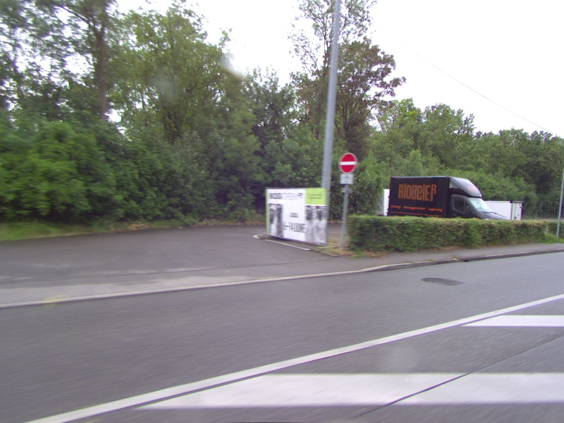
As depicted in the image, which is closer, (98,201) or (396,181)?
(98,201)

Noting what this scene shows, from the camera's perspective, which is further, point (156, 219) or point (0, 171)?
point (156, 219)

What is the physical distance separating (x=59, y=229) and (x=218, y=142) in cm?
1207

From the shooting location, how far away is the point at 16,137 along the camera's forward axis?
13177 millimetres

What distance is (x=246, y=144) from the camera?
21112 millimetres

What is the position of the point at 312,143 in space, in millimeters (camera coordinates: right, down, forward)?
(2126, -4603, 24711)

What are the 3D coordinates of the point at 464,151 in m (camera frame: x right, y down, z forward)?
(30.68, -9.77, 60.11)

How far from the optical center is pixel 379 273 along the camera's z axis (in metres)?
8.17

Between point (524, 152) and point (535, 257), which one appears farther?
point (524, 152)

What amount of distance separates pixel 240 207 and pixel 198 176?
11.7 feet

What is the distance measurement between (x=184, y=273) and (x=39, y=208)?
996 centimetres

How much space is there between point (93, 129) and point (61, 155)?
4.46 m

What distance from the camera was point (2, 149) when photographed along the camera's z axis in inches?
529

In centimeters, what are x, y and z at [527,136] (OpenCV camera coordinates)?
(5053, -1479, 7386)

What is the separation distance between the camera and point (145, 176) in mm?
17570

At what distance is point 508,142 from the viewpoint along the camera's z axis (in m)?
64.4

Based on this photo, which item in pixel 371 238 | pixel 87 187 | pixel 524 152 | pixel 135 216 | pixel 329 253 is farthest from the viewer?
pixel 524 152

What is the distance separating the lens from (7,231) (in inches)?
467

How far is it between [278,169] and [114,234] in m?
12.1

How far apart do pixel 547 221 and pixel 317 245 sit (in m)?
16.2

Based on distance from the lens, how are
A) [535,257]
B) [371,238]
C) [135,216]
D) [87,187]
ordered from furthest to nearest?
1. [135,216]
2. [87,187]
3. [535,257]
4. [371,238]

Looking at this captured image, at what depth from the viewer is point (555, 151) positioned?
72890mm

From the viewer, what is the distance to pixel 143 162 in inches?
672
